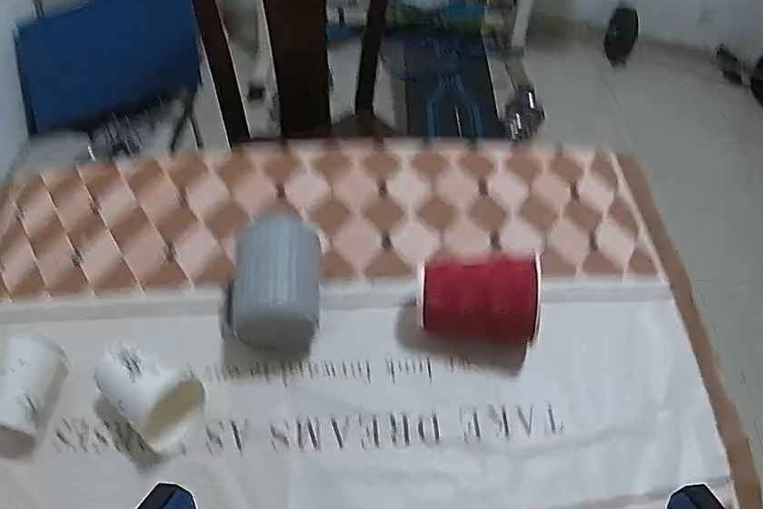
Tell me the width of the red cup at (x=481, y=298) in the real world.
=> Around 10.5cm
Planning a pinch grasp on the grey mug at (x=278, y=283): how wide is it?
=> Around 7.8cm
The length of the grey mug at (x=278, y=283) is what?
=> Around 12.9cm
